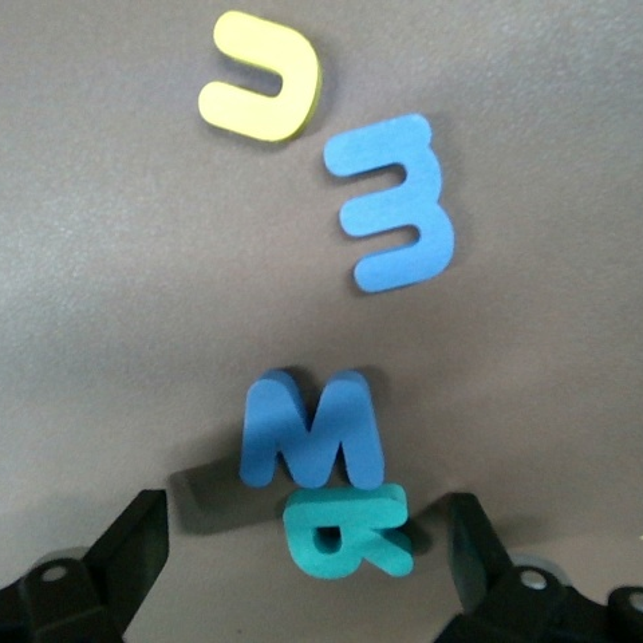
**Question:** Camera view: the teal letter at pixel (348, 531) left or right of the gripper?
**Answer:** Looks like right.

